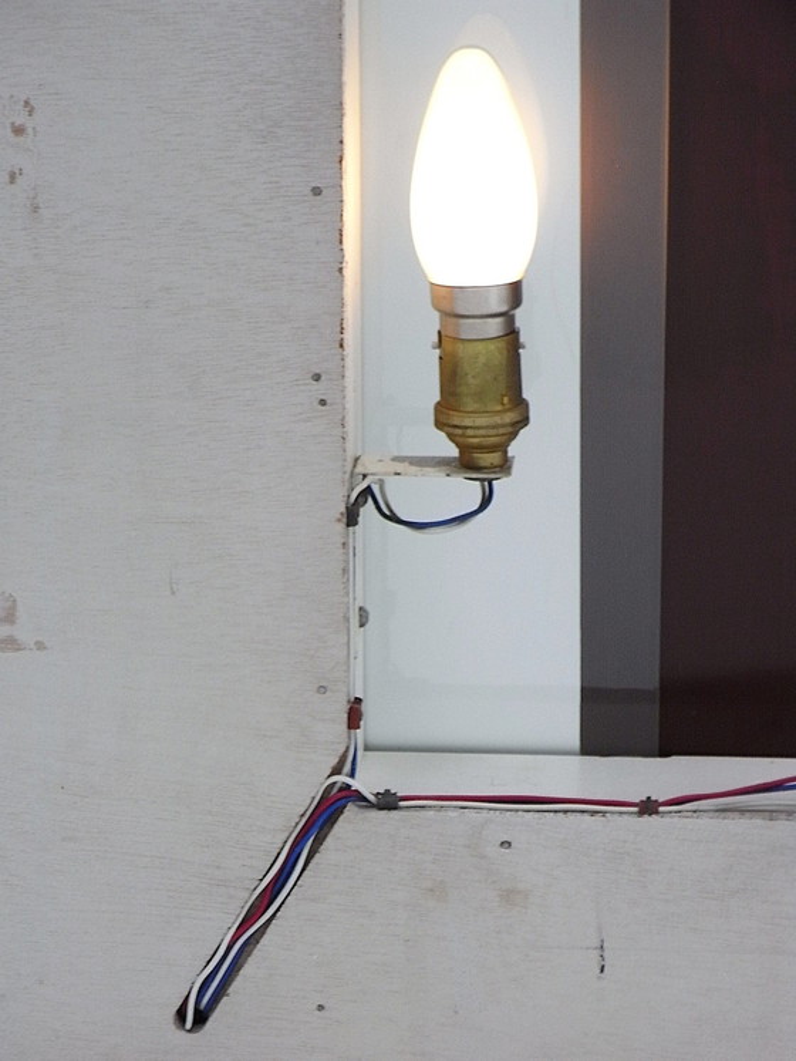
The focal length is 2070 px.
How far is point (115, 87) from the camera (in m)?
0.837
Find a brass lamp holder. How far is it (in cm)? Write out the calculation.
Position in the image: (479, 371)
Edges: (475, 288), (483, 470)
Span in the image = sqrt((483 - 475)^2 + (470 - 288)^2) = 182 px
True span ≈ 7.3 cm
Distance = focal length * true span / span in the image = 2070 * 7.3 / 182 = 83.0 cm
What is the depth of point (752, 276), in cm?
90.1
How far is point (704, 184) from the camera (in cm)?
89.6
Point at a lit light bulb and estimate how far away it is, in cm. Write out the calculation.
Position in the image: (475, 251)
Edges: (469, 49), (483, 470)
Span in the image = sqrt((483 - 469)^2 + (470 - 49)^2) = 421 px
True span ≈ 16.7 cm
Distance = focal length * true span / span in the image = 2070 * 16.7 / 421 = 82.1 cm
